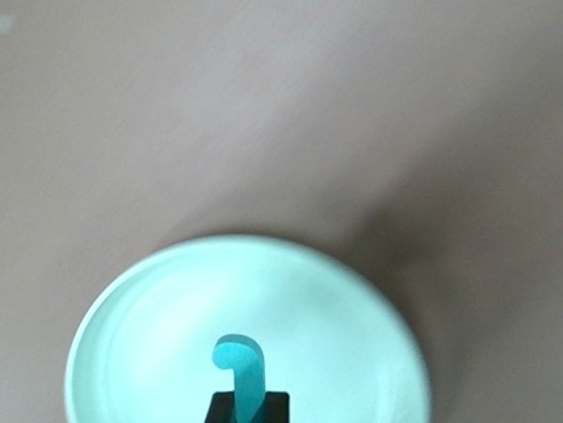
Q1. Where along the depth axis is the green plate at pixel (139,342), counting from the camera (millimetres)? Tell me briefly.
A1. Looks like 286 mm.

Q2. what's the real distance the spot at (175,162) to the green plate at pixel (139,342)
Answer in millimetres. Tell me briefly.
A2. roughly 105 mm

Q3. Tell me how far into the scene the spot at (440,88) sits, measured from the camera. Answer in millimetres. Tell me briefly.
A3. Looks like 252 mm.

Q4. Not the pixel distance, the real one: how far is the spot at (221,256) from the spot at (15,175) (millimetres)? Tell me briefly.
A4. The distance is about 123 mm.

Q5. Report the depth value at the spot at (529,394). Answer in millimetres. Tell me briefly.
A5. About 281 mm from the camera.

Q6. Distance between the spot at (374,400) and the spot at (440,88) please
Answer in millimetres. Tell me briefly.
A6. That's roughly 170 mm.

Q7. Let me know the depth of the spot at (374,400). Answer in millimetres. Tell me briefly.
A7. Depth: 279 mm.

